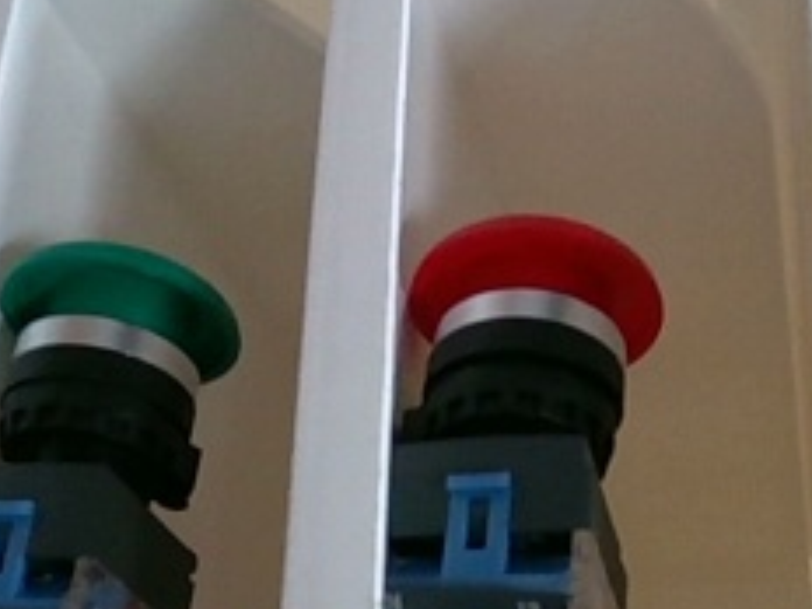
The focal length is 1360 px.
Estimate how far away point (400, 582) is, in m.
0.167
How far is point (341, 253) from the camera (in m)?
0.182
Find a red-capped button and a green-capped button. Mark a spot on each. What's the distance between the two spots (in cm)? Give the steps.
Red-capped button: at (512, 253), depth ≈ 19.2 cm
Green-capped button: at (92, 278), depth ≈ 19.8 cm
Difference across the image ≈ 6.1 cm
Depth difference = 19.8 - 19.2 = 0.6 cm
Straight-line distance = √(difference across the image² + depth difference²) = √(6.1² + 0.6²) = 6.1 cm
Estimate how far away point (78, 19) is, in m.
0.227
